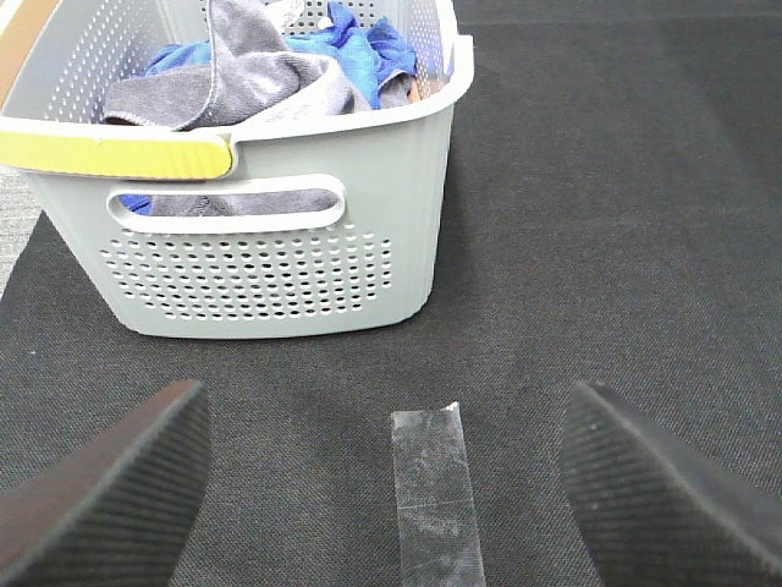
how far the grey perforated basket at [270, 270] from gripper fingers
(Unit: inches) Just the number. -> 10.1
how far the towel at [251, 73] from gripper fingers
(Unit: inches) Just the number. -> 14.6
